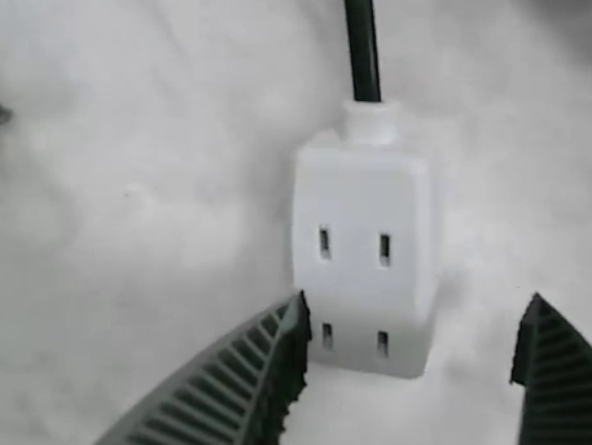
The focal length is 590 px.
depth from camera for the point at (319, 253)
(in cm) It's roughly 11.5 centimetres from the lens.
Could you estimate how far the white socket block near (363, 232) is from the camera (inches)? 4.3 inches, roughly.
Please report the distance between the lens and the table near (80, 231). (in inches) 4.9 inches.
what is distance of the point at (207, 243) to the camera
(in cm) The depth is 12.3 centimetres.
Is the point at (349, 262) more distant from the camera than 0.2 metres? no
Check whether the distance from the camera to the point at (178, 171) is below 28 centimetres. yes
